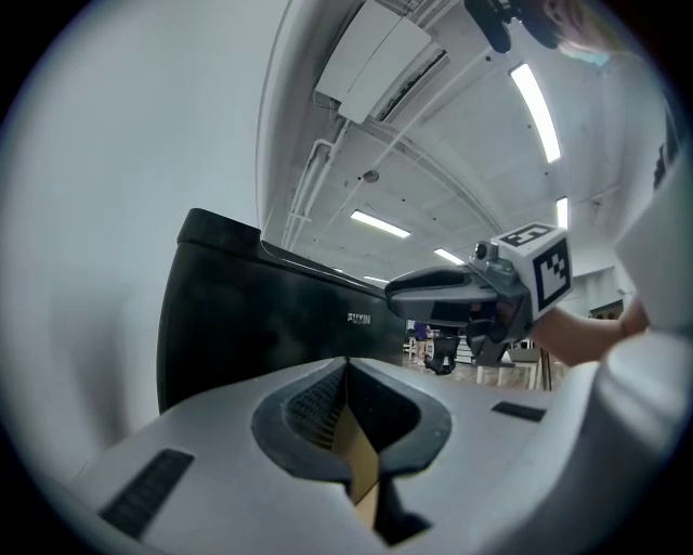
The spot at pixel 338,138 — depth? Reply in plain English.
Around 1.38 m.
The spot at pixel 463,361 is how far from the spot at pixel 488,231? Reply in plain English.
~3.97 m
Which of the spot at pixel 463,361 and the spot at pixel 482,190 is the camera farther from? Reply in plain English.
That would be the spot at pixel 463,361.
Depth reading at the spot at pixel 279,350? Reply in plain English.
0.14 m.
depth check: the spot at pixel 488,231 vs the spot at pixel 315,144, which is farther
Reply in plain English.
The spot at pixel 488,231, by depth.
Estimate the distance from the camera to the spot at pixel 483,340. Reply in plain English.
It's about 0.14 m away.
